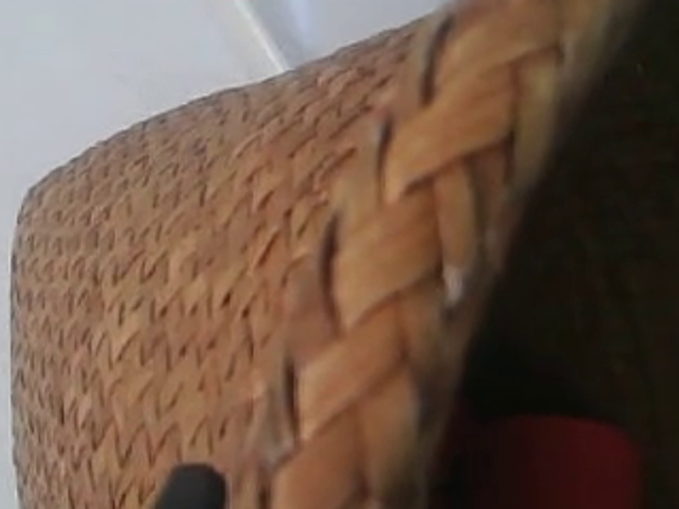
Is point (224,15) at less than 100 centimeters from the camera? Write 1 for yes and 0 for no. 1
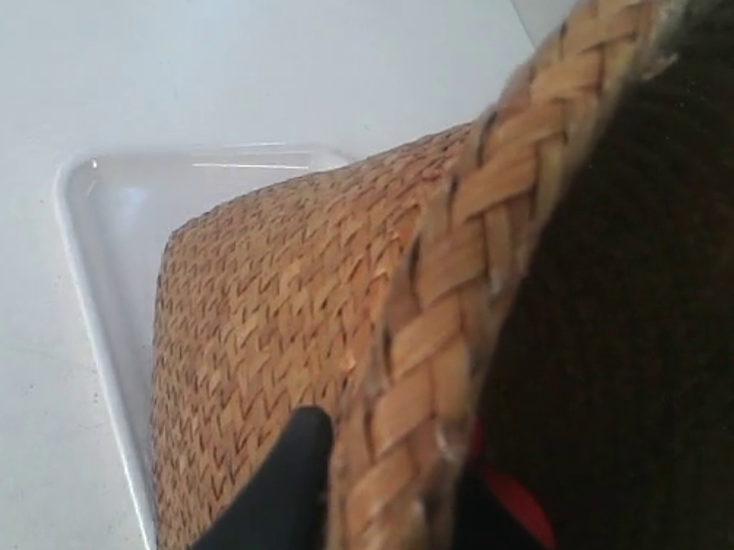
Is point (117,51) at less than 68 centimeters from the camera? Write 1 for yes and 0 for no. 1
